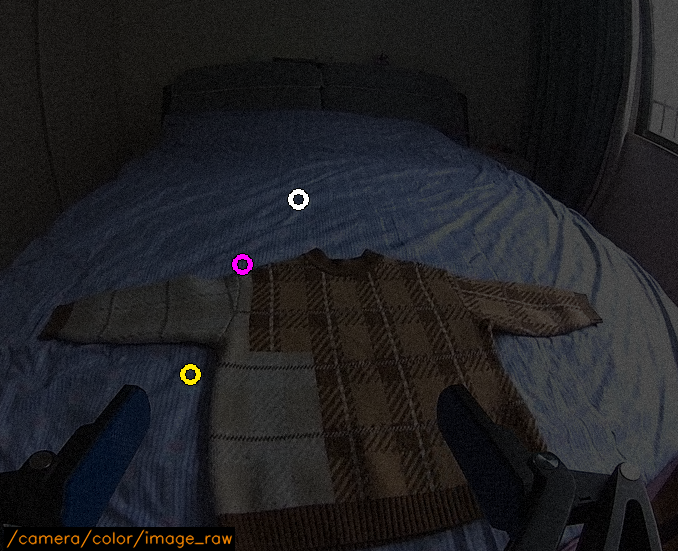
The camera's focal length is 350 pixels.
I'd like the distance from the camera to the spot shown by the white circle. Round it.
~83 cm.
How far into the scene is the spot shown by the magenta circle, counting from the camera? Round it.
~58 cm.
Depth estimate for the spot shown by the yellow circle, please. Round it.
~39 cm.
